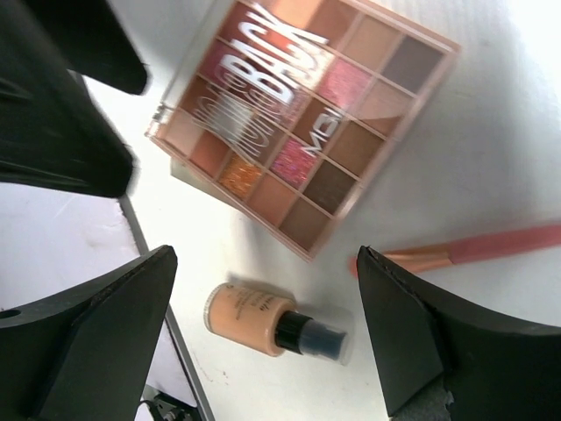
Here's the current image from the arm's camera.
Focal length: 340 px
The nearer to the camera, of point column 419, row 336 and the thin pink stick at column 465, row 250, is point column 419, row 336.
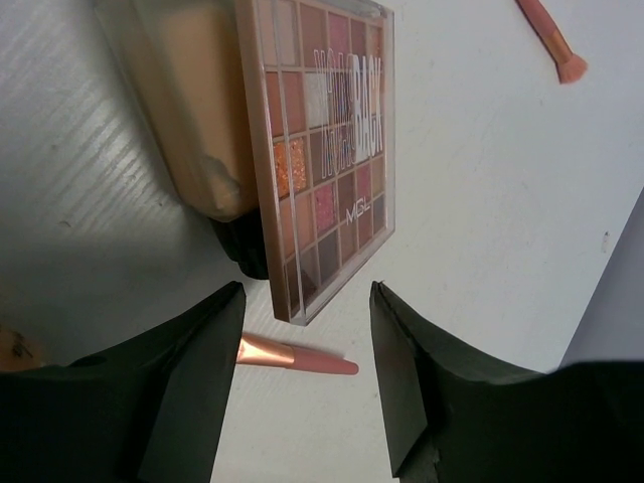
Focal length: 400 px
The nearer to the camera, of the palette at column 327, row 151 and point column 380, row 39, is the palette at column 327, row 151.
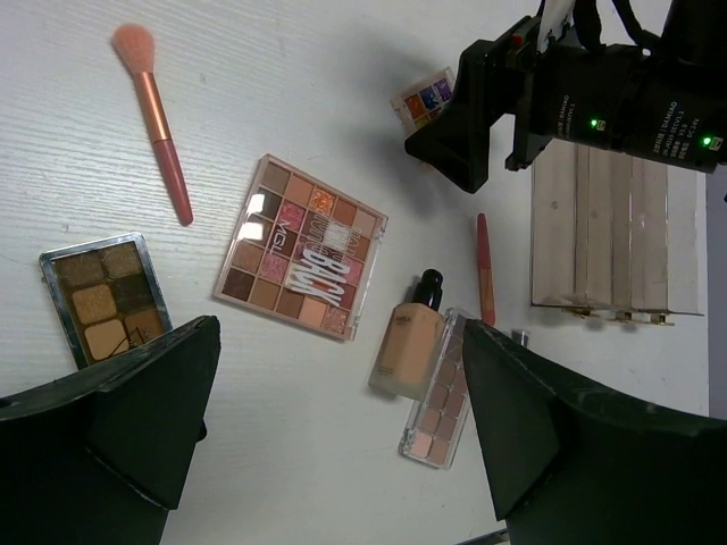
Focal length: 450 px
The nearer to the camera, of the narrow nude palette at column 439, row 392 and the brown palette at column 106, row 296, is the brown palette.
